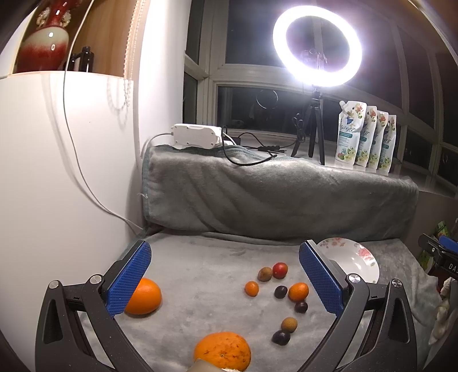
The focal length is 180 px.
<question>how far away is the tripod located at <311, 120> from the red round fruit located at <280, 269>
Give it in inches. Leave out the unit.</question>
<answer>15.4</answer>
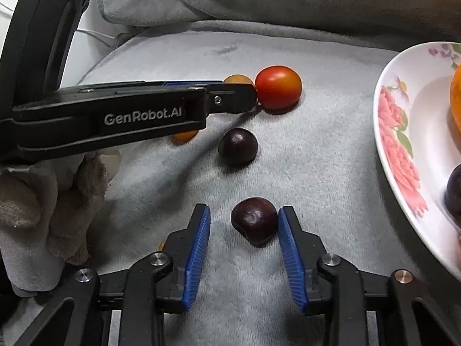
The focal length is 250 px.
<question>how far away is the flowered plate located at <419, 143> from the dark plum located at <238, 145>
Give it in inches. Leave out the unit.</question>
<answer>4.2</answer>
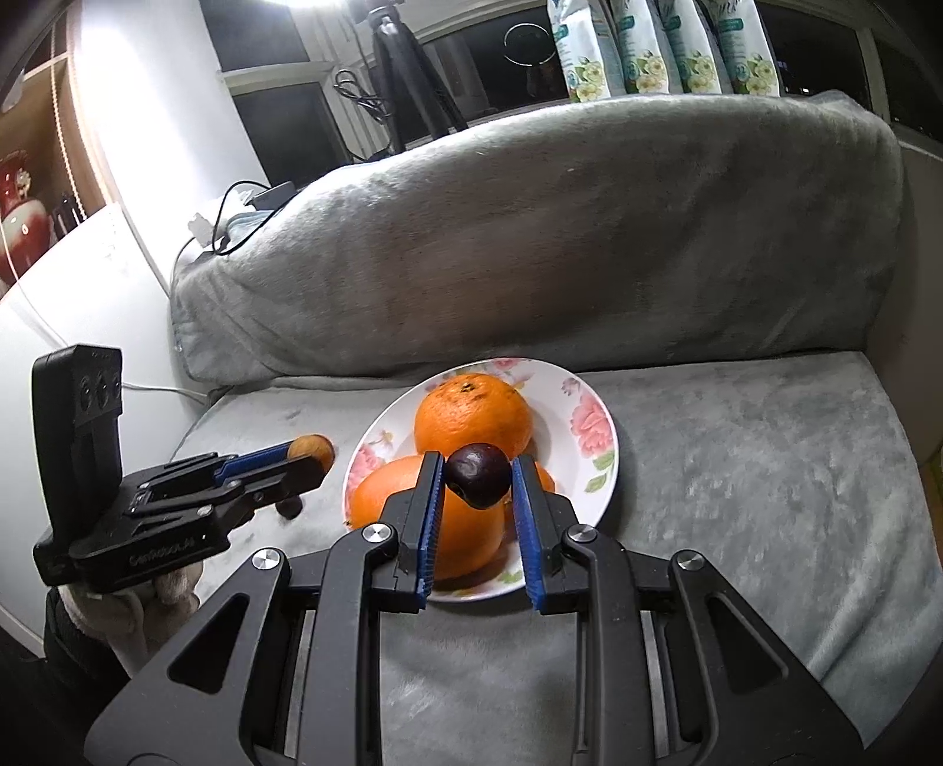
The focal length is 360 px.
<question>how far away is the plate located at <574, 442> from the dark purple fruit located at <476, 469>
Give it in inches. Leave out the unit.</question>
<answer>4.4</answer>
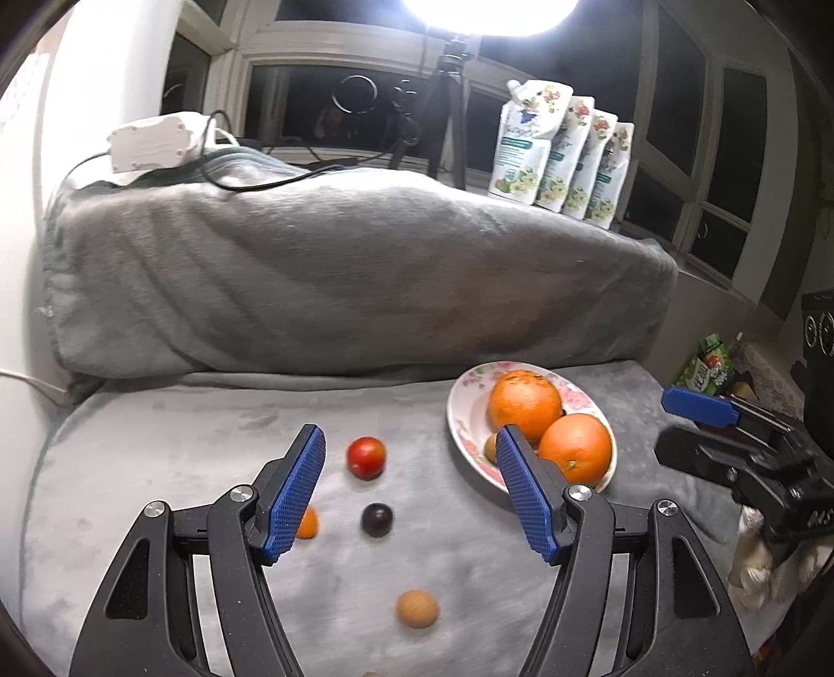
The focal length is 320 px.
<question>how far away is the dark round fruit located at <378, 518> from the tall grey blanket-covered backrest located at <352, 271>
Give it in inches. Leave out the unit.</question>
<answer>7.3</answer>
